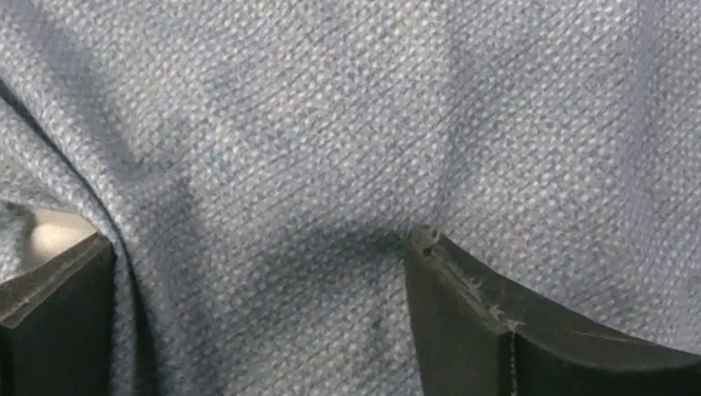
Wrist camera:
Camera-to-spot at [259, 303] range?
approx. 5.4 inches
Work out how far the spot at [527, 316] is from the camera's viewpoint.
approx. 3.5 inches
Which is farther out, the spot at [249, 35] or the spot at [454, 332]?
the spot at [249, 35]
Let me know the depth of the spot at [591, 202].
approx. 5.7 inches
